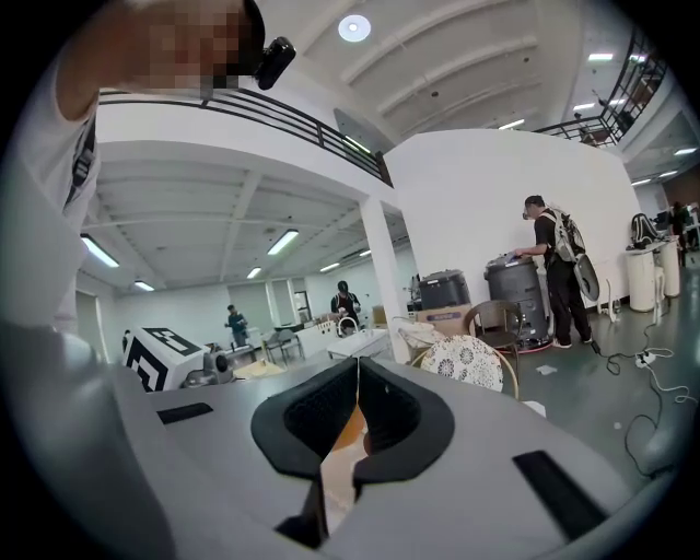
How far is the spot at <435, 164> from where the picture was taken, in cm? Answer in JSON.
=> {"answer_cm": 224.7}
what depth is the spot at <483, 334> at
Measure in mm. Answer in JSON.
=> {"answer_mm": 1358}
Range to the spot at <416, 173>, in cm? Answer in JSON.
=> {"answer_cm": 249.6}
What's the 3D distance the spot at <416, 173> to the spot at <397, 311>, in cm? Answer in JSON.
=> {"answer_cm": 235.4}
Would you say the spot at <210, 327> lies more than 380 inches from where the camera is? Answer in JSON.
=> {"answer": false}
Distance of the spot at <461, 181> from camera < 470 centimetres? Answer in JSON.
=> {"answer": true}
